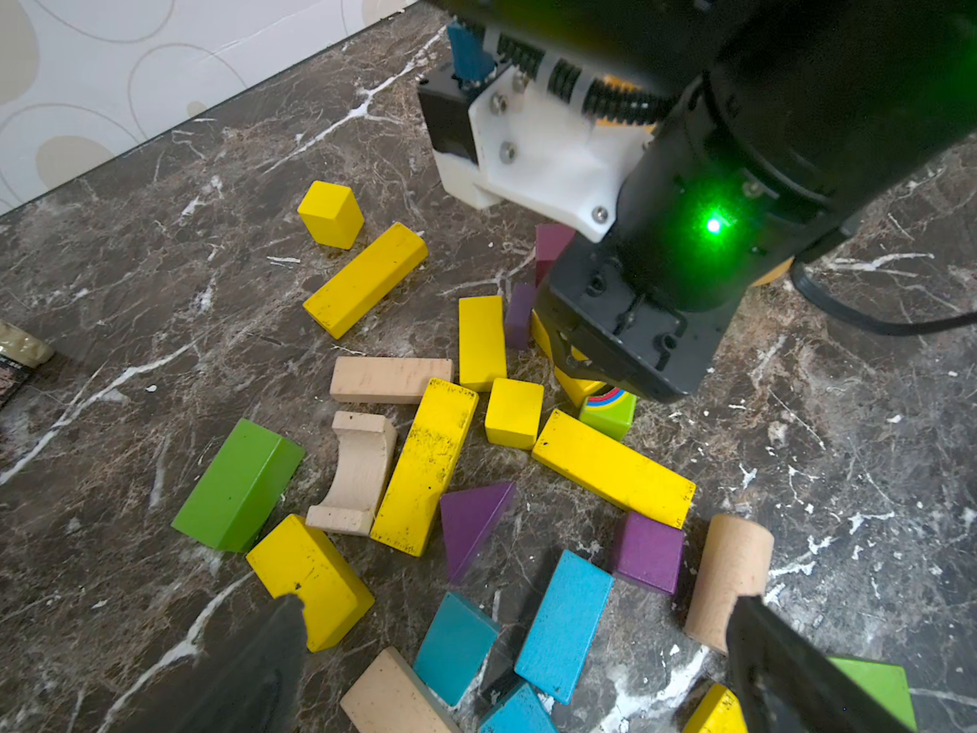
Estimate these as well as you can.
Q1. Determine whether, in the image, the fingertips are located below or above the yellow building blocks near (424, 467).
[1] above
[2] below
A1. [2] below

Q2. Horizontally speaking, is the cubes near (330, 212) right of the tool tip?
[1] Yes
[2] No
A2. [2] No

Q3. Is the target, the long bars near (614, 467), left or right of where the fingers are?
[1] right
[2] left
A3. [1] right

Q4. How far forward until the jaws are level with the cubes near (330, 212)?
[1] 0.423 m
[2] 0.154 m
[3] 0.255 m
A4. [3] 0.255 m

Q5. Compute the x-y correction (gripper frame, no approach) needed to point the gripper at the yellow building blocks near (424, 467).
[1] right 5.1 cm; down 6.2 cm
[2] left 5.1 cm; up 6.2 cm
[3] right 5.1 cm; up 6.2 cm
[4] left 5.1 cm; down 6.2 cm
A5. [4] left 5.1 cm; down 6.2 cm

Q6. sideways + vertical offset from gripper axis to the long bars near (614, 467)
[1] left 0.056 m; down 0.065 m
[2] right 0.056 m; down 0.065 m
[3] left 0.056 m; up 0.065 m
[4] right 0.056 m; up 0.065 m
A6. [2] right 0.056 m; down 0.065 m

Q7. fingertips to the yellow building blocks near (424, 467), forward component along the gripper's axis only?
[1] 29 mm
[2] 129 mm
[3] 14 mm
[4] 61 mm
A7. [2] 129 mm

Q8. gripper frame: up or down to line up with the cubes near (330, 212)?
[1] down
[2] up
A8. [2] up

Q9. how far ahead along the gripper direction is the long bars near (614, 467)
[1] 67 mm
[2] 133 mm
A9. [2] 133 mm

